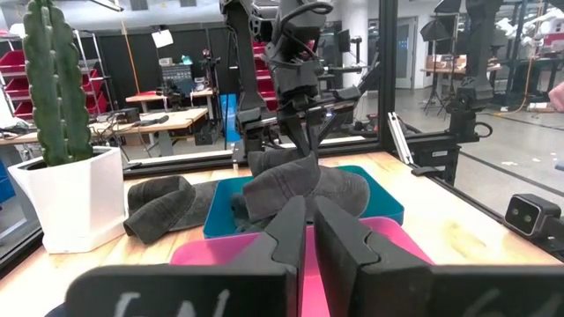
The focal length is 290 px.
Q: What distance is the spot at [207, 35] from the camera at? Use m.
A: It's 3.836 meters away.
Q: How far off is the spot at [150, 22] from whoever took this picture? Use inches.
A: It's roughly 148.9 inches from the lens.
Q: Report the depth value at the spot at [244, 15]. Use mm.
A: It's roughly 633 millimeters from the lens.
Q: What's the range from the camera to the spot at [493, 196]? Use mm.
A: 2266 millimeters.
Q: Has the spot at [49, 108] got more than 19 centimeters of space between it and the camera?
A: yes
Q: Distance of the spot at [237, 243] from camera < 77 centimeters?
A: yes
